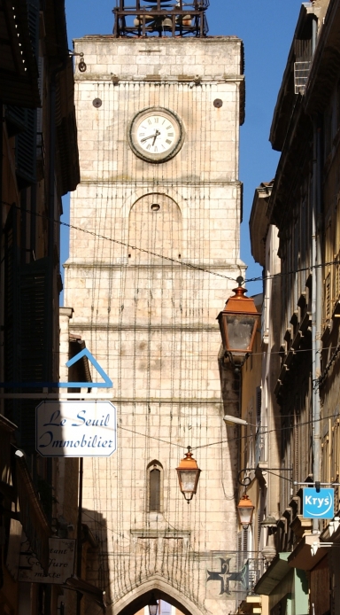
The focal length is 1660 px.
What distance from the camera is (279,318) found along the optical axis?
33.1m

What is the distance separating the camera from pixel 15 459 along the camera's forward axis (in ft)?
30.5

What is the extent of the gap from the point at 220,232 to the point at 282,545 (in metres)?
25.0

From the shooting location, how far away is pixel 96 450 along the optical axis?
47.8ft

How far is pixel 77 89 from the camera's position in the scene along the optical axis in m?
54.9

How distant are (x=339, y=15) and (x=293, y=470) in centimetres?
946

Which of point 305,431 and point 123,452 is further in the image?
point 123,452

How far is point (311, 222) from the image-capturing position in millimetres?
26272

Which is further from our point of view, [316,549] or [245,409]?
[245,409]

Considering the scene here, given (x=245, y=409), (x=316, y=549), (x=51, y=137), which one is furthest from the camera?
(x=245, y=409)

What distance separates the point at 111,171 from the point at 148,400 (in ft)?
25.7

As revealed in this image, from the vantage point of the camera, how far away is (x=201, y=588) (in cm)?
5126

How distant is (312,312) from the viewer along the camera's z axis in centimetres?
2500

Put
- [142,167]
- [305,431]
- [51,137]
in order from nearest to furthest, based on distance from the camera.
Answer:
[305,431]
[51,137]
[142,167]

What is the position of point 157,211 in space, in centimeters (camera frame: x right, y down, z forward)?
(-42, -315, 5451)

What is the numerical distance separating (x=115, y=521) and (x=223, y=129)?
1362 cm

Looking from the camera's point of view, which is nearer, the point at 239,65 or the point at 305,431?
the point at 305,431

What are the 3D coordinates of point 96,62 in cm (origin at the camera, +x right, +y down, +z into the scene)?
(-243, -811, 5526)

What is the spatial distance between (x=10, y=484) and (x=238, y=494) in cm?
4223

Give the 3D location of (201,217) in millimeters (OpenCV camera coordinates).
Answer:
(1024, -2932, 54359)

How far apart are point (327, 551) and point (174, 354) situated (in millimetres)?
29695

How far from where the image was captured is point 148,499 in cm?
5173

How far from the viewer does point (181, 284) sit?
5374 cm
